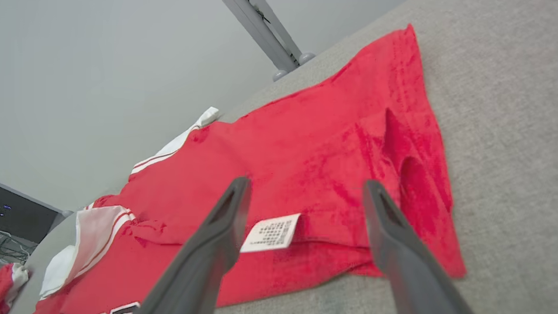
> depth of the tag at [271, 233]
I need it in cm.
14.8
> depth of pixel [557, 48]
I need it in cm.
14.4
> depth of pixel [248, 2]
I need it in cm.
56.2
> depth of pixel [108, 226]
I need it in cm.
30.5
> depth of pixel [249, 107]
I need it in cm.
34.7
> depth of pixel [363, 278]
I need it in cm.
13.6
